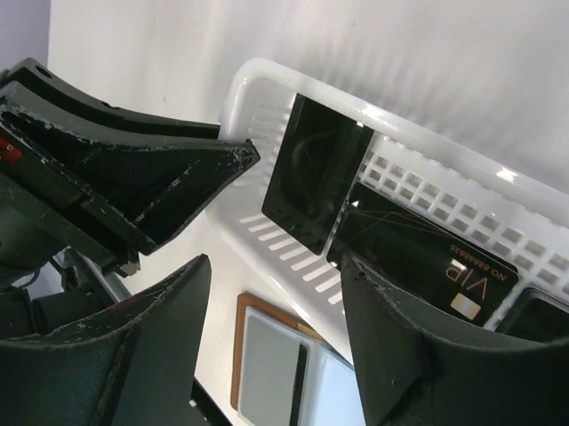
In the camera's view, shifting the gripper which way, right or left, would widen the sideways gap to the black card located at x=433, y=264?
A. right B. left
B
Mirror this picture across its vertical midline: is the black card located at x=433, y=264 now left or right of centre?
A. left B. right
A
